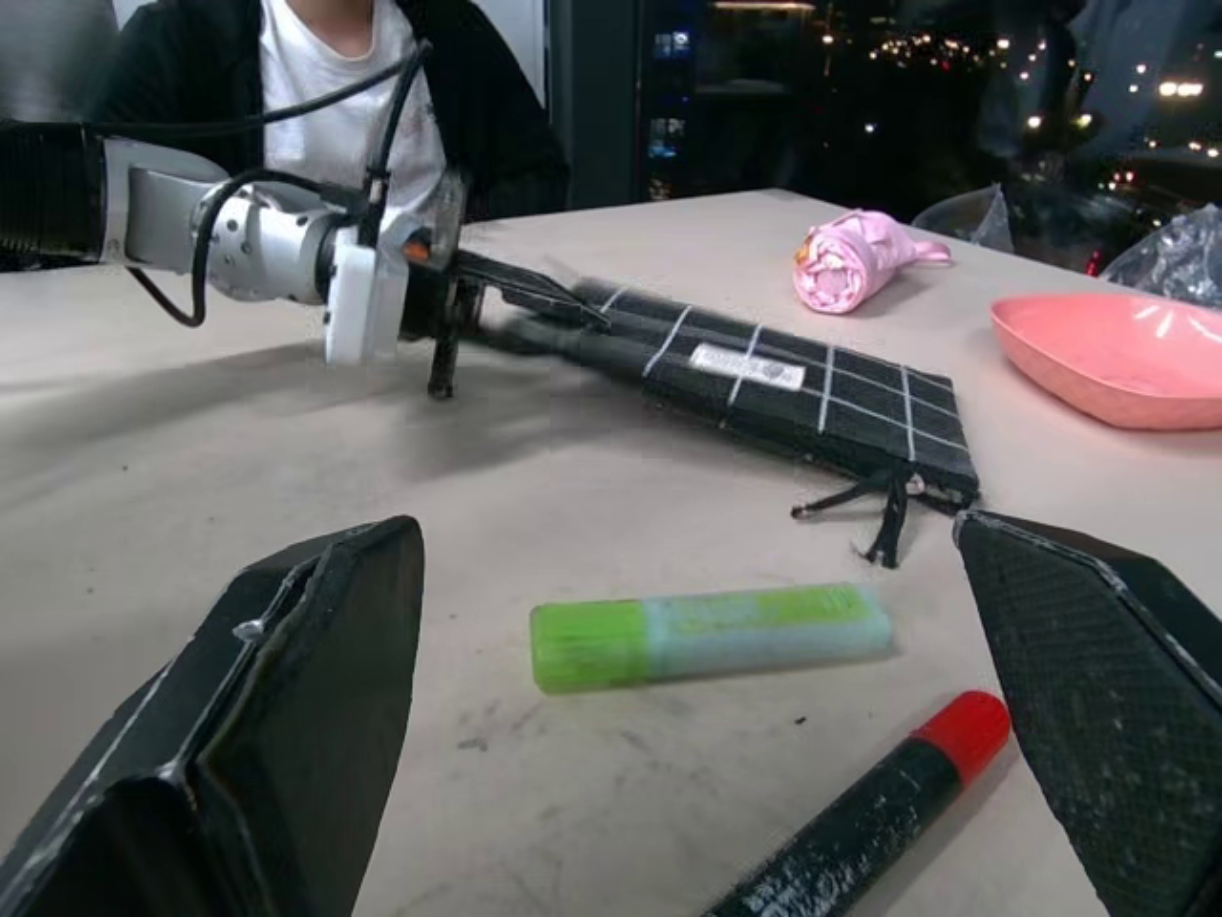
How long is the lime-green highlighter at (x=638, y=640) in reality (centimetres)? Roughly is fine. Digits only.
11
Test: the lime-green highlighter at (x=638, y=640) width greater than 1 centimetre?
Yes
